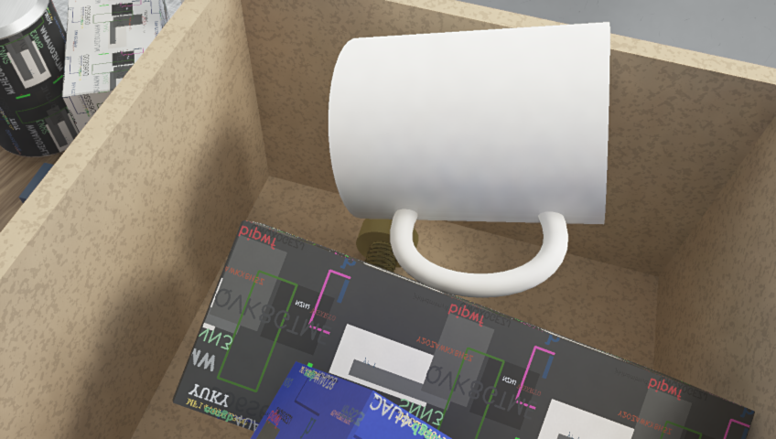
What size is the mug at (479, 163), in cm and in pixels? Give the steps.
Physical span ≈ 11.2 cm
Edges: (334, 173), (607, 156)
Span in pixels = √((607 − 334)² + (173 − 156)²) = 274 px
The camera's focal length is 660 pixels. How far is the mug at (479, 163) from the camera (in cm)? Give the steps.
Depth = focal length × physical span ÷ span in pixels = 660 × 11.2 ÷ 274 = 27.0 cm
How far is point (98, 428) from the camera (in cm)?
32.0
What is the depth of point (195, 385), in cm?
23.9
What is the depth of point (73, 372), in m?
0.286
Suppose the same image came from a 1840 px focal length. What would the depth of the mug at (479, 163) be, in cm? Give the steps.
Depth = focal length × physical span ÷ span in pixels = 1840 × 11.2 ÷ 274 = 75.2 cm
